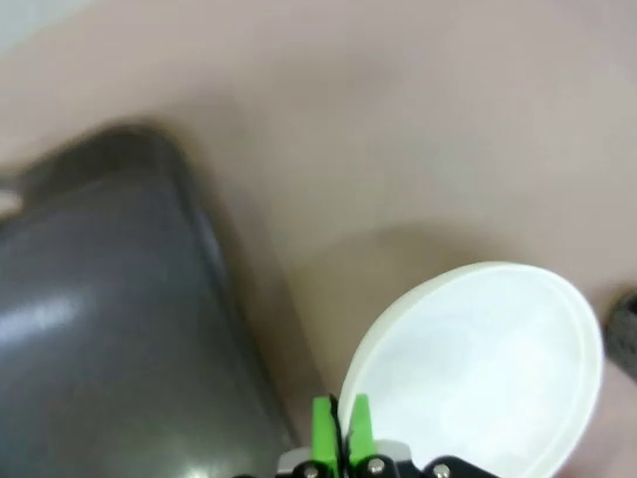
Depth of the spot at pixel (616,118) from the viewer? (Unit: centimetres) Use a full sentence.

The z-distance from the camera to the spot at pixel (616,118) is 20.4 cm.

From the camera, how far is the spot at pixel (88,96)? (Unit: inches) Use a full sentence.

The spot at pixel (88,96) is at a depth of 6.8 in.

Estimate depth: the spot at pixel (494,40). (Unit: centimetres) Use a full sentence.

The spot at pixel (494,40) appears at a camera distance of 18.8 cm.

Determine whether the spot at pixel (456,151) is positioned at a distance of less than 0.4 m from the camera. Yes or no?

yes

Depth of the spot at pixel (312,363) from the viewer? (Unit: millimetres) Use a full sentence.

In this image, the depth of the spot at pixel (312,363) is roughly 213 mm.

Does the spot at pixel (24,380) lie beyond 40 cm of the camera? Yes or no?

no

